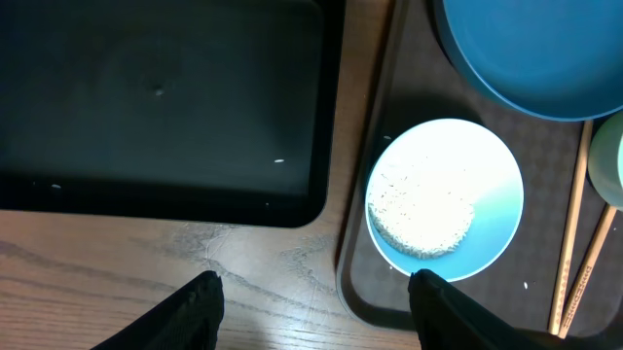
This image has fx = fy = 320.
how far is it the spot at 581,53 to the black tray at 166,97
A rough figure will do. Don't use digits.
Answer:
thirty-five centimetres
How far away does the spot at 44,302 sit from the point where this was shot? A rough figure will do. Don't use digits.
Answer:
twenty-six centimetres
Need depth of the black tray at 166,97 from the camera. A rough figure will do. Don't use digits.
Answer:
twenty-five centimetres
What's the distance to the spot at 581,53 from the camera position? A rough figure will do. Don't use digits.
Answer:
twenty-seven centimetres
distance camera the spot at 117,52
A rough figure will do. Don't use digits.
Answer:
twenty-four centimetres
